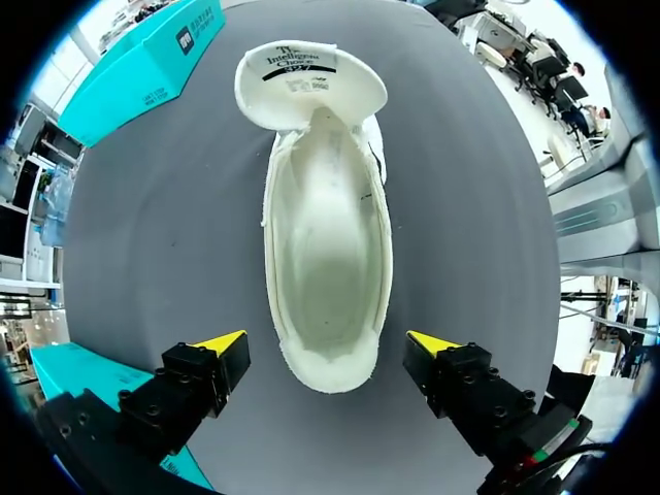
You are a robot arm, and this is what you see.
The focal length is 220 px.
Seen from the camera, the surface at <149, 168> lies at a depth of 21 centimeters.
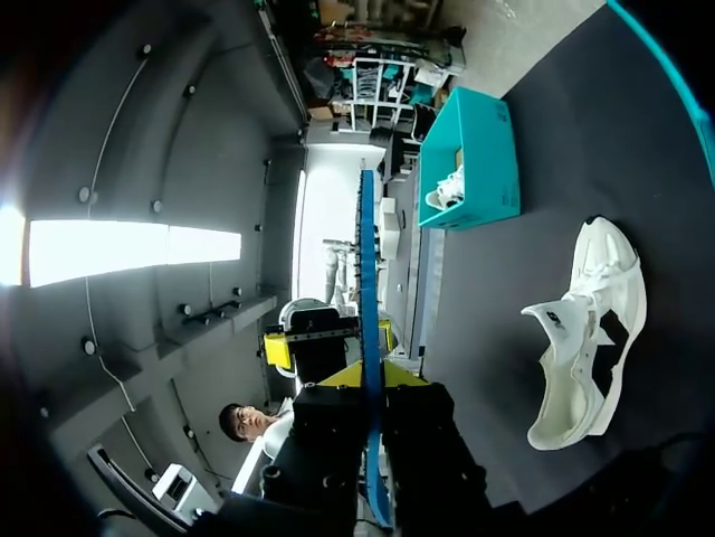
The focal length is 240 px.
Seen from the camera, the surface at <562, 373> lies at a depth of 18 centimeters.
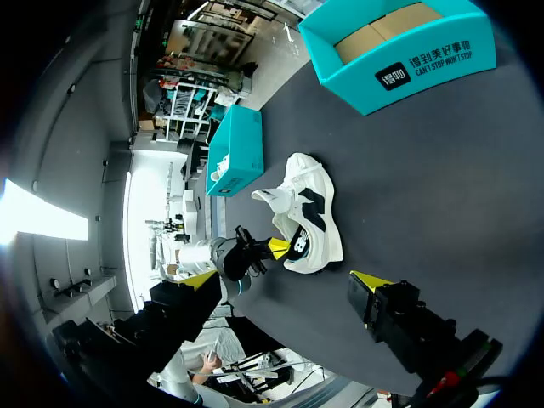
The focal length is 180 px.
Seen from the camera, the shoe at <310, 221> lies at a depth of 35 centimeters.
